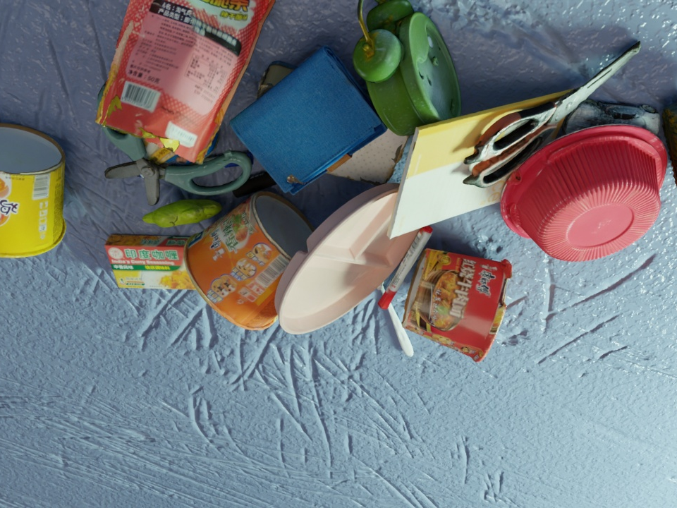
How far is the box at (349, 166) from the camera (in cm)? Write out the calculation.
Edges: (257, 87), (394, 171)
Real size across the line of sight ≈ 17.6 cm
Size in pixels = √((394 − 257)² + (171 − 87)²) = 161 px
Focal length ≈ 650 px
Depth = focal length × real size / size in pixels = 650 × 17.6 / 161 = 71.1 cm
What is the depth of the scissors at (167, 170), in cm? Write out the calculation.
Edges: (108, 137), (251, 163)
Real size across the line of sight ≈ 15.8 cm
Size in pixels = √((251 − 108)² + (163 − 137)²) = 145 px
Depth = focal length × real size / size in pixels = 650 × 15.8 / 145 = 70.8 cm
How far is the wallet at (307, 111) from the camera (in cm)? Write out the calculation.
Edges: (258, 162), (356, 82)
Real size across the line of sight ≈ 12.8 cm
Size in pixels = √((356 − 258)² + (162 − 82)²) = 127 px
Depth = focal length × real size / size in pixels = 650 × 12.8 / 127 = 65.5 cm
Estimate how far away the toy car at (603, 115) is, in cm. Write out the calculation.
Edges: (564, 119), (661, 118)
Real size across the line of sight ≈ 10.5 cm
Size in pixels = √((661 − 564)² + (119 − 118)²) = 97 px
Depth = focal length × real size / size in pixels = 650 × 10.5 / 97 = 70.4 cm
